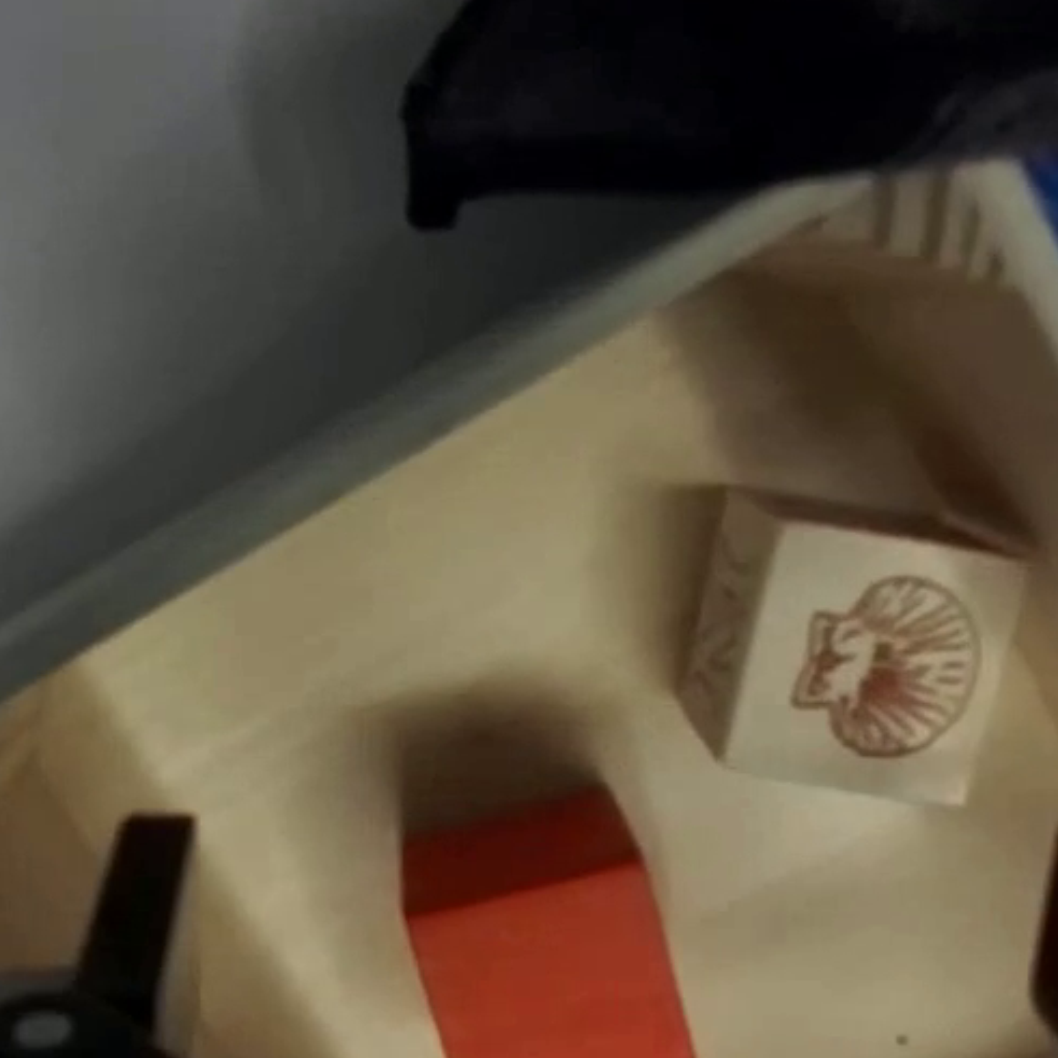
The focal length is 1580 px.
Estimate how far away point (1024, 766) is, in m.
0.214
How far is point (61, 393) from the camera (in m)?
0.208
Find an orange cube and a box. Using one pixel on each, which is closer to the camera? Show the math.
Orange cube: at (529, 899), depth ≈ 19.0 cm
Box: at (365, 658), depth ≈ 21.3 cm
Comparison: 19.0 < 21.3
Closer to the camera: orange cube
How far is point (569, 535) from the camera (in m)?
0.209
